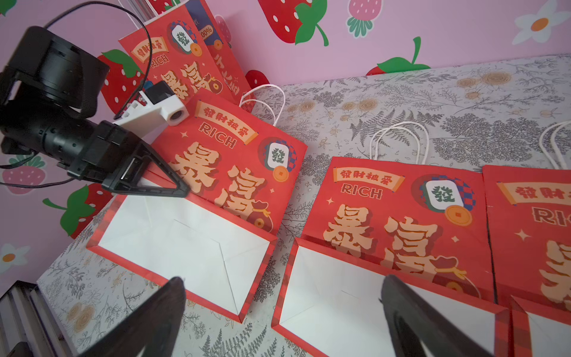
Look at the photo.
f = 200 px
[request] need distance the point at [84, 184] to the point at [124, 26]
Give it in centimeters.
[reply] 46.3 cm
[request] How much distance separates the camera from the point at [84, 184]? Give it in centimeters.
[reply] 58.3 cm
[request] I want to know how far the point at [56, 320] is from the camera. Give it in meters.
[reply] 0.385 m
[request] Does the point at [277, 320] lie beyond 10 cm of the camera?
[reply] yep
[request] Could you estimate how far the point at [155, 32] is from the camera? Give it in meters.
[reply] 0.442 m
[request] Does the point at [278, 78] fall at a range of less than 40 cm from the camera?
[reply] nope
